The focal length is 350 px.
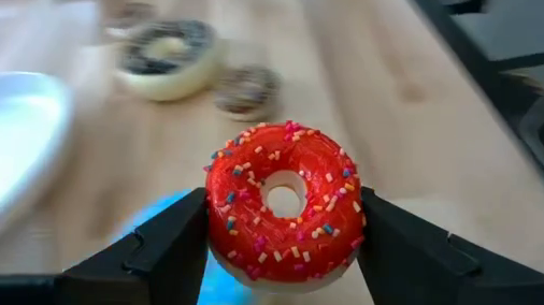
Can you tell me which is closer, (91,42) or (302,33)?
(302,33)

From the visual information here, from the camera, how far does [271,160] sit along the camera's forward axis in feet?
0.327

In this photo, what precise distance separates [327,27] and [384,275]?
28.7cm

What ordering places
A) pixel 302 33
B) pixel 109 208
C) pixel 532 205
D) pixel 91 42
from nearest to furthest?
pixel 532 205 → pixel 109 208 → pixel 302 33 → pixel 91 42

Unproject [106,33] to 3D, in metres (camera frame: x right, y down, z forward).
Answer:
(-0.181, -0.130, 0.369)

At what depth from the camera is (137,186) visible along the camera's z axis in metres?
0.233

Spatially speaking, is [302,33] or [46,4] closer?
[302,33]

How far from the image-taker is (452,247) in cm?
7.0

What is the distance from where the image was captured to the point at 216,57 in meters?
0.280

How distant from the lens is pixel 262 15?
355mm

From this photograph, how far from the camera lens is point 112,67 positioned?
1.073 feet

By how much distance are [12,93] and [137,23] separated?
0.134 m

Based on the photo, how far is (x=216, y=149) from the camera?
0.246 m

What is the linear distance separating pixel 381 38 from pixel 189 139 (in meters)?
0.188

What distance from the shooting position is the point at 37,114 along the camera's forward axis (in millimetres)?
272

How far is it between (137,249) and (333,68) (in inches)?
9.96

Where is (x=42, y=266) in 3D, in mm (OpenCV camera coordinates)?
(-137, 69, 201)

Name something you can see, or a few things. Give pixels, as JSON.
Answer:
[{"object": "red donut", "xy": [285, 203]}]
